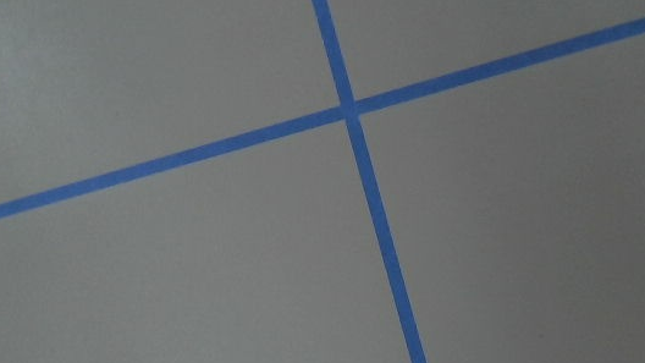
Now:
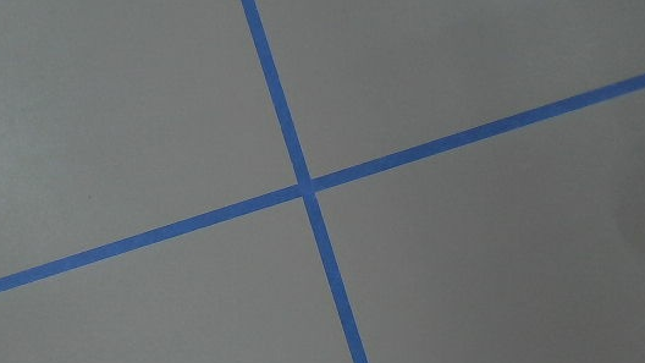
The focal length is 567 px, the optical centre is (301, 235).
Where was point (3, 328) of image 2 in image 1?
[27, 250]
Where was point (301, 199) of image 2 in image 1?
[343, 122]
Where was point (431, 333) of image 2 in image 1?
[476, 268]
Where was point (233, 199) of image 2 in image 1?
[270, 120]
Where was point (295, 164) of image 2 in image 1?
[338, 85]
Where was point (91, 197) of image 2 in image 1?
[117, 114]
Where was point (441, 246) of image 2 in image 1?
[492, 176]
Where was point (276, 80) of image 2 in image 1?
out of view
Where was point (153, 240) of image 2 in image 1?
[184, 162]
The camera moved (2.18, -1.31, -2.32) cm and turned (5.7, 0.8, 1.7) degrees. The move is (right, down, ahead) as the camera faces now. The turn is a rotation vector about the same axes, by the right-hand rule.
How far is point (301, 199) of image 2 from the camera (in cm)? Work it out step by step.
Same point in image 1: (343, 122)
Lens distortion: small
With the camera's turn undone = (343, 122) rotated by (-5.7, -0.8, -1.7) degrees = (332, 179)
Disparity in x = 332 - 301 = 31 px
Pixels from centre = 332 - 301 = 31 px
Depth = (focal length × move right - pixels from centre × move ahead) / disparity = (567 × 2.18 - 31 × (-2.32)) / 31 = (1236.06 - (-71.92)) / 31 = 1307.98 / 31 = 42.2 cm
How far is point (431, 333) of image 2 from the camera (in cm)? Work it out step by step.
Same point in image 1: (476, 268)
Lens distortion: small
With the camera's turn undone = (476, 268) rotated by (-5.7, -0.8, -1.7) degrees = (471, 320)
Disparity in x = 471 - 431 = 40 px
Pixels from centre = 471 - 301 = 170 px
Depth = (focal length × move right - pixels from centre × move ahead) / disparity = (567 × 2.18 - 170 × (-2.32)) / 40 = (1236.06 - (-394.4)) / 40 = 1630.46 / 40 = 40.8 cm
